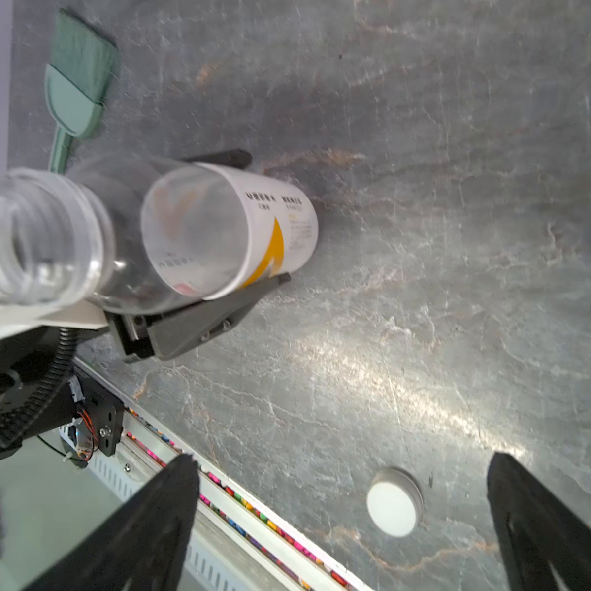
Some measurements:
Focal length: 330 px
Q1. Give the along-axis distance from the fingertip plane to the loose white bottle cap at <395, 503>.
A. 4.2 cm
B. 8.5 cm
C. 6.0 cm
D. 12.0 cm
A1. B

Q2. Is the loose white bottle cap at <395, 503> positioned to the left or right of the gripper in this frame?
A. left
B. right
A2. B

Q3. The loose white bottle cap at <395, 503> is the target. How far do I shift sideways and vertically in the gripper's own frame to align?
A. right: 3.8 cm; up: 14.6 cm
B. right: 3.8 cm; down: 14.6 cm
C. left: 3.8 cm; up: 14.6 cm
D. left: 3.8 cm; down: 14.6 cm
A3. B

